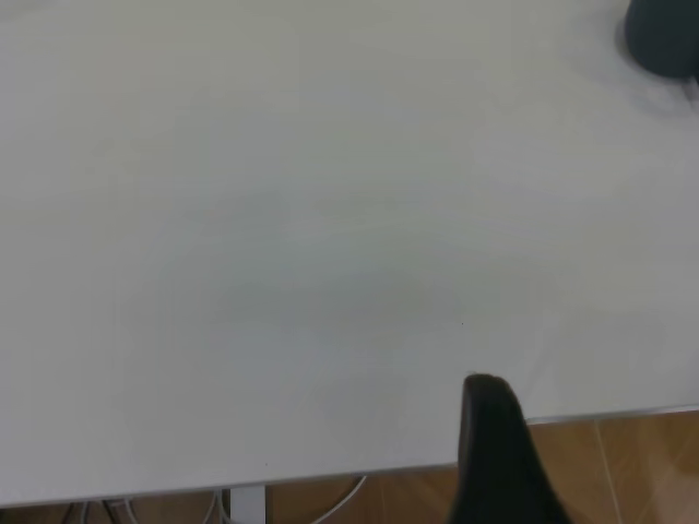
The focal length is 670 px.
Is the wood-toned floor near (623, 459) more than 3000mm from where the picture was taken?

no

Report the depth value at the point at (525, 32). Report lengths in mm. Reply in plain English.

Looks like 613mm.

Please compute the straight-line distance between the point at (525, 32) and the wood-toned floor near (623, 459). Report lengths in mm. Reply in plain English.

My estimate is 1181mm.

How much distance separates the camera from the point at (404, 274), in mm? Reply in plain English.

That's 515mm.

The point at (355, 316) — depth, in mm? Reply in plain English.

Somewhere near 501mm.

